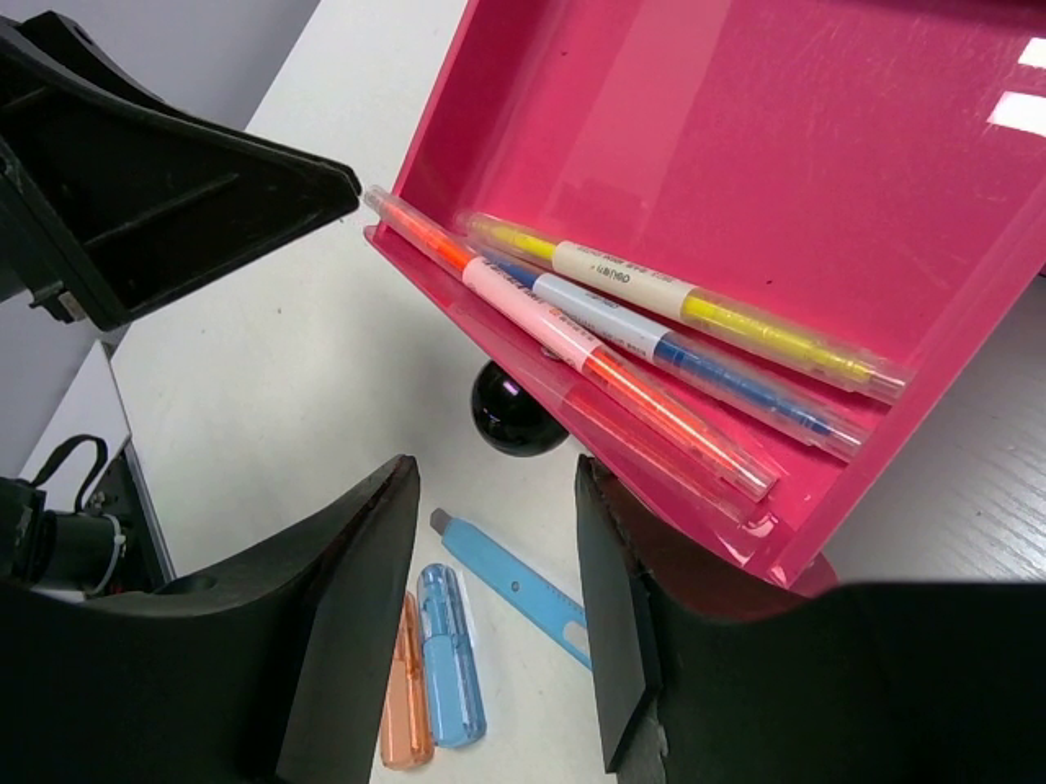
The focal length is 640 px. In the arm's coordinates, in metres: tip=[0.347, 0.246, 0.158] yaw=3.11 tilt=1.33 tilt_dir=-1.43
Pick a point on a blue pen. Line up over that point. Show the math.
Blue pen: pixel (695, 356)
Where the gripper would land: (711, 553)
Gap right in the picture ≈ 0.043 m, ignoring height (the point only appears left of the landing spot because of the viewpoint)
Gap up in the picture ≈ 0.026 m
Picture right, in the arm's axes = (cos(yaw), sin(yaw)) = (cos(3.11), sin(3.11)) = (-1.000, 0.032)
Picture up, in the arm's axes = (-sin(yaw), cos(yaw)) = (-0.032, -1.000)
Move = gap right × picture right + gap up × picture up = 0.043 × (-1.000, 0.032) + 0.026 × (-0.032, -1.000) = (-0.044, -0.025) m
Goal = tip + move = (0.347, 0.246) + (-0.044, -0.025) = (0.303, 0.221) m
Distance to move = √((-0.044)² + (-0.025)²) = 0.051 m
Lined up before moving (within 0.02 m)? 0.051 ≥ 0.02, so no
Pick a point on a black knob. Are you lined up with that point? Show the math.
Black knob: pixel (517, 409)
Where the gripper would land: (711, 553)
Gap right in the picture ≈ -0.003 m
Gap up in the picture ≈ 0.021 m
Picture right, in the arm's axes = (cos(yaw), sin(yaw)) = (cos(3.11), sin(3.11)) = (-1.000, 0.032)
Picture up, in the arm's axes = (-sin(yaw), cos(yaw)) = (-0.032, -1.000)
Move = gap right × picture right + gap up × picture up = -0.003 × (-1.000, 0.032) + 0.021 × (-0.032, -1.000) = (0.002, -0.021) m
Goal = tip + move = (0.347, 0.246) + (0.002, -0.021) = (0.349, 0.225) m
Distance to move = √(0.002² + (-0.021)²) = 0.021 m
Lined up (within 0.02 m)? 0.021 ≥ 0.02, so no
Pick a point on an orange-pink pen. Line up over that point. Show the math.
Orange-pink pen: pixel (556, 337)
Where the gripper would land: (711, 553)
Gap right in the picture ≈ 0.013 m, ignoring height (the point only appears left of the landing spot because of the viewpoint)
Gap up in the picture ≈ 0.035 m
Picture right, in the arm's axes = (cos(yaw), sin(yaw)) = (cos(3.11), sin(3.11)) = (-1.000, 0.032)
Picture up, in the arm's axes = (-sin(yaw), cos(yaw)) = (-0.032, -1.000)
Move = gap right × picture right + gap up × picture up = 0.013 × (-1.000, 0.032) + 0.035 × (-0.032, -1.000) = (-0.014, -0.035) m
Goal = tip + move = (0.347, 0.246) + (-0.014, -0.035) = (0.333, 0.211) m
Distance to move = √((-0.014)² + (-0.035)²) = 0.038 m
Lined up before moving (within 0.02 m)? 0.038 ≥ 0.02, so no
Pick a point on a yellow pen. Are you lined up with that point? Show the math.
Yellow pen: pixel (685, 301)
Where the gripper would land: (711, 553)
Gap right in the picture ≈ 0.044 m, ignoring height (the point only appears left of the landing spot because of the viewpoint)
Gap up in the picture ≈ 0.040 m
Picture right, in the arm's axes = (cos(yaw), sin(yaw)) = (cos(3.11), sin(3.11)) = (-1.000, 0.032)
Picture up, in the arm's axes = (-sin(yaw), cos(yaw)) = (-0.032, -1.000)
Move = gap right × picture right + gap up × picture up = 0.044 × (-1.000, 0.032) + 0.040 × (-0.032, -1.000) = (-0.045, -0.039) m
Goal = tip + move = (0.347, 0.246) + (-0.045, -0.039) = (0.302, 0.207) m
Distance to move = √((-0.045)² + (-0.039)²) = 0.060 m
Lined up (within 0.02 m)? 0.060 ≥ 0.02, so no
